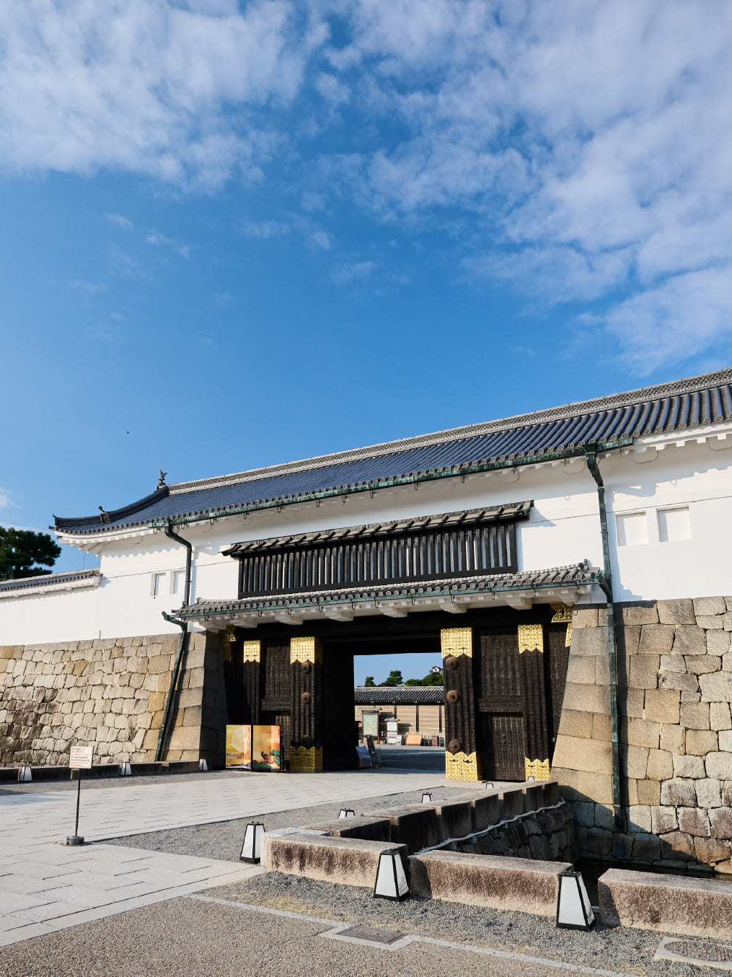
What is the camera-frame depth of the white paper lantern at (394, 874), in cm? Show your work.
Opposite edges: (391, 850), (392, 898)
Physical span across the view ≈ 38.0 cm
Apparent span = sqrt((392 - 391)^2 + (898 - 850)^2) = 48 px
Focal length ≈ 740 px
Depth = focal length * physical span / apparent span = 740 * 38.0 / 48 = 585.8 cm
